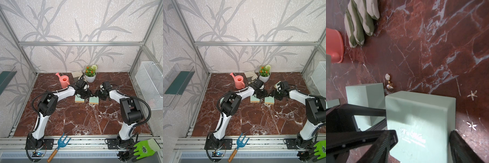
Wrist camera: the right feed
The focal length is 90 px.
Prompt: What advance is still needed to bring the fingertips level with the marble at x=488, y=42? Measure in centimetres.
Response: 4 centimetres forward.

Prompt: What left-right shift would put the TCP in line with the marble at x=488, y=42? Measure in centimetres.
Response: For the marble at x=488, y=42: 7 centimetres to the right.

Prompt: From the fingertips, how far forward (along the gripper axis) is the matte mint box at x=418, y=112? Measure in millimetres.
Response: 16 millimetres more.

